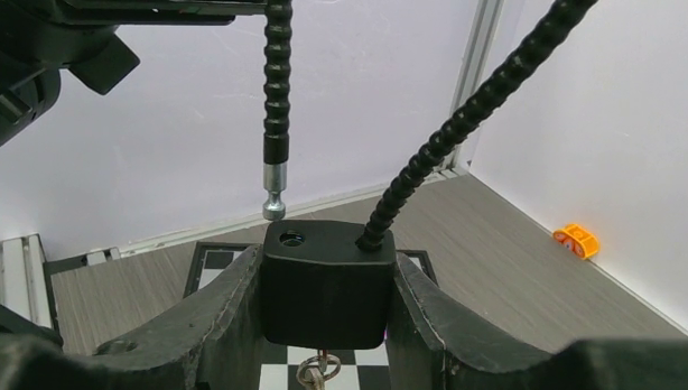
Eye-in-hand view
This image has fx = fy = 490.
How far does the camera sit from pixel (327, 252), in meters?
0.123
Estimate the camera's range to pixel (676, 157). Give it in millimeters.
638
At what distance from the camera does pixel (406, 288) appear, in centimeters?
11.3
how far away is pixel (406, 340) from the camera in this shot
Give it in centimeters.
10.7
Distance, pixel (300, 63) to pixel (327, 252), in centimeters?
62.7
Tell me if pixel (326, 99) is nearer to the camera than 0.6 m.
nope
